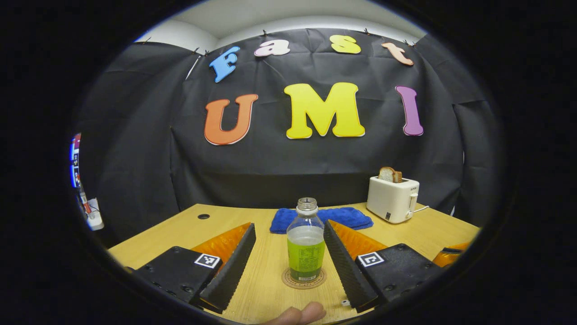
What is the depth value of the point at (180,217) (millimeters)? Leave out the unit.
411
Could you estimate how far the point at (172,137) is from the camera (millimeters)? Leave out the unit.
595
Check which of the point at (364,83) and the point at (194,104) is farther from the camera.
point at (194,104)
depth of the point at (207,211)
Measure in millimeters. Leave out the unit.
506
